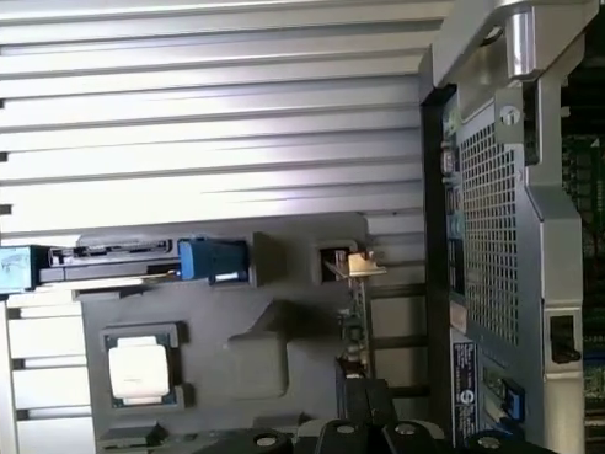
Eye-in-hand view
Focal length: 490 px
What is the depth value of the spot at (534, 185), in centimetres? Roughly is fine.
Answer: That's 21 cm.
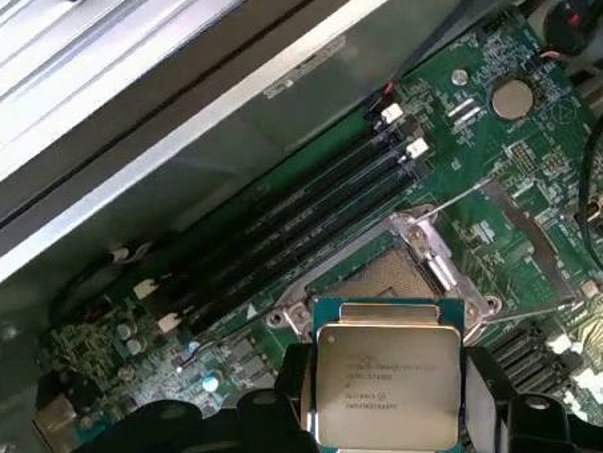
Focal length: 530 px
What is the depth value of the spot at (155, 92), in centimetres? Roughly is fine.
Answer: That's 12 cm.
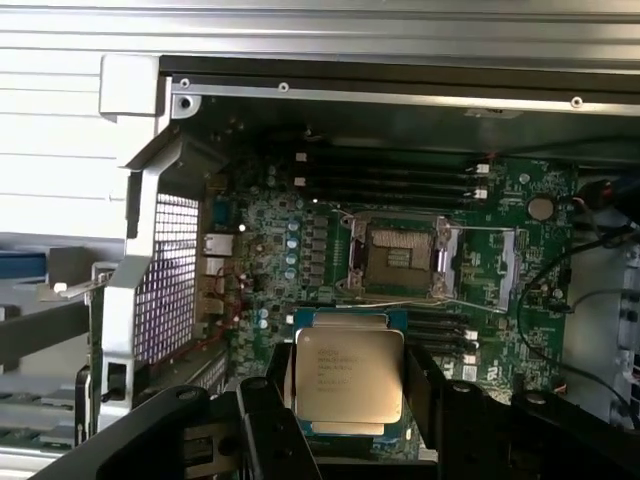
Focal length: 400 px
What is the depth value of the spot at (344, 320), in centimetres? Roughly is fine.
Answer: That's 14 cm.
